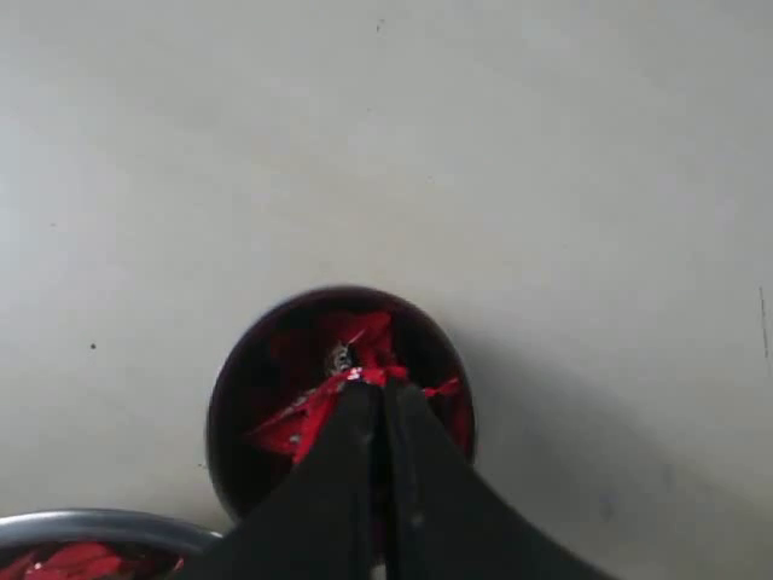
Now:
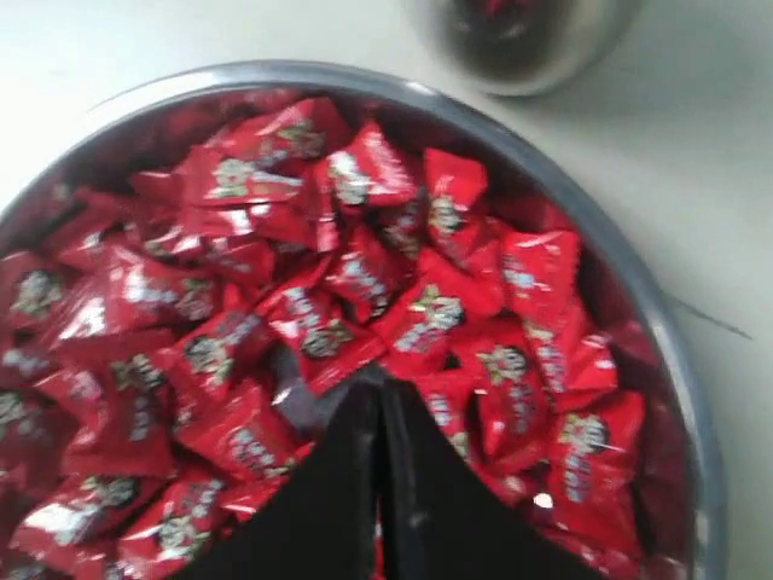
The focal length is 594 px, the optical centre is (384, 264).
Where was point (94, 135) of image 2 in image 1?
out of view
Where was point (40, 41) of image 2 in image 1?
out of view
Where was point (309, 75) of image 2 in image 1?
[107, 531]
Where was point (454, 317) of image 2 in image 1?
out of view
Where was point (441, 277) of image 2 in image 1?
out of view
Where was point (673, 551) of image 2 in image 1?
out of view
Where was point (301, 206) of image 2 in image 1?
out of view
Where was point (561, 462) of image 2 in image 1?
out of view
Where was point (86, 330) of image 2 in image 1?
out of view
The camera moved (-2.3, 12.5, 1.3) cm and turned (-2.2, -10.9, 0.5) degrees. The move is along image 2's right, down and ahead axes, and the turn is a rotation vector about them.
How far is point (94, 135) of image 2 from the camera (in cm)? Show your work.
Same point in image 1: out of view, so can't triangulate
Depth ≈ 18.2 cm
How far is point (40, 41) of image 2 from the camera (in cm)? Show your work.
Same point in image 1: out of view, so can't triangulate
Depth ≈ 22.8 cm
